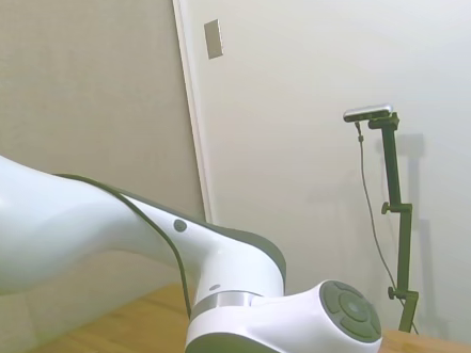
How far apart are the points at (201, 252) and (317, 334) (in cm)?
15.6
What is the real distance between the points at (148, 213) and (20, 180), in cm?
12.6
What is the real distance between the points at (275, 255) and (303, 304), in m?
0.100
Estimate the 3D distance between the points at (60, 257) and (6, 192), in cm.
6.4
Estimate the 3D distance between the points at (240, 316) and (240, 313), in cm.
0.3
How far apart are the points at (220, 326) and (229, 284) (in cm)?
5.1
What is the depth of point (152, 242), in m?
0.433
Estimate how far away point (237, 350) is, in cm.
35.4
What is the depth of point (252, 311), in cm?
37.1
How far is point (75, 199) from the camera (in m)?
0.351
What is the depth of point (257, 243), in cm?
45.4
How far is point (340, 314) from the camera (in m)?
0.359
